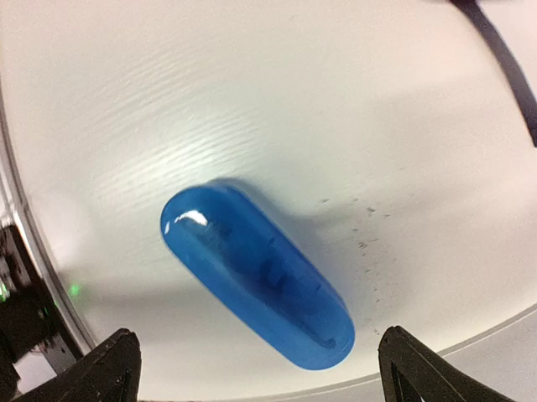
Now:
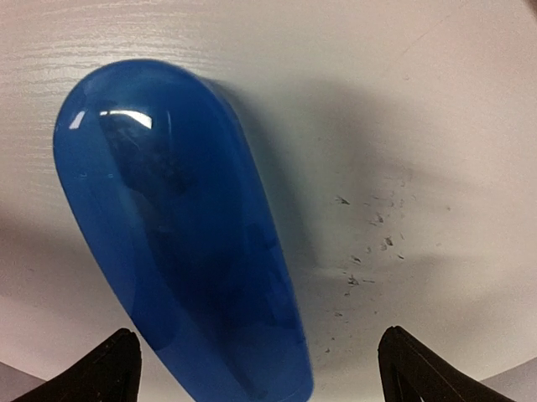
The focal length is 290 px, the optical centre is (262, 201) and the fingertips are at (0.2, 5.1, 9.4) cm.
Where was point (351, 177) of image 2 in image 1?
[321, 185]
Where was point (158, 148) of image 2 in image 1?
[207, 223]
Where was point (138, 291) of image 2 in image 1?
[236, 302]
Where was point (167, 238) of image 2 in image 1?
[235, 264]
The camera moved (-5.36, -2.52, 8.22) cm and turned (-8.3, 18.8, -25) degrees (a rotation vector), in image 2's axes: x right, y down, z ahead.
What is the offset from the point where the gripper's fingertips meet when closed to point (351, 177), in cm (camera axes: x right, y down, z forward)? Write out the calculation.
In image 1: (321, 185)
Lens distortion: small
Corrected for the turn = (321, 185) rotated by (8.3, -18.8, 25) degrees = (238, 150)
Shift in x = 238 - 351 = -113 px
Pixels from centre = 238 - 262 = -24 px
Depth = (focal length × move right - pixels from centre × move ahead) / shift = (290 × (-5.36) - (-24) × 8.22) / (-113) = (-1554.4 - (-197.28)) / (-113) = -1357.12 / (-113) = 12.0 cm
Right of the camera = (x - centre x) × depth / focal length = (351 - 262) × 12.0 / 290 = 3.7 cm
Down from the camera = (y - centre y) × depth / focal length = (177 - 201) × 12.0 / 290 = -1.0 cm
From the fingertips = (right, down, depth) - fingertips = (3.7, -1.0, 12.0) - (0.2, 5.1, 9.4) = (3.5, -6.1, 2.6) cm
Between the fingers? no
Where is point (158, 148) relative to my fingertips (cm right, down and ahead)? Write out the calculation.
In image 1: (207, 223)
Lens distortion: too large to triangulate
Estimated depth ≈ 7.6 cm
Right of the camera ≈ -2.9 cm
Down from the camera ≈ -1.5 cm
From the fingertips = (right, down, depth) - fingertips = (-2.9, -1.5, 7.6) - (0.2, 5.1, 9.4) = (-3.1, -6.6, -1.8) cm
Between the fingers? no
